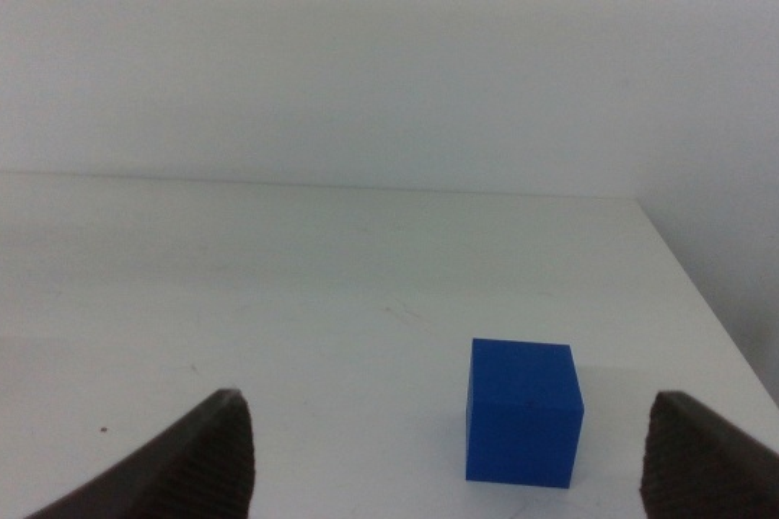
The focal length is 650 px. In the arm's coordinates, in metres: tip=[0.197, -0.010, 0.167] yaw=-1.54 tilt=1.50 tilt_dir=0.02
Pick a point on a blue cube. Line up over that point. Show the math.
Blue cube: at (524, 411)
Going straight down, the gripper lands: below the picture
Error right in the picture ≈ 0.044 m
Error up in the picture ≈ 0.140 m
Picture right, in the arm's axes = (cos(yaw), sin(yaw)) = (cos(-1.54), sin(-1.54)) = (0.031, -1.000)
Picture up, in the arm's axes = (-sin(yaw), cos(yaw)) = (1.000, 0.031)
Move = error right × picture right + error up × picture up = 0.044 × (0.031, -1.000) + 0.140 × (1.000, 0.031) = (0.141, -0.040) m
Target = tip + move = (0.197, -0.010) + (0.141, -0.040) = (0.338, -0.050) m
Length of the move = √(0.141² + (-0.040)²) = 0.147 m
Lined up already (within 0.02 m)? 0.147 ≥ 0.02, so no
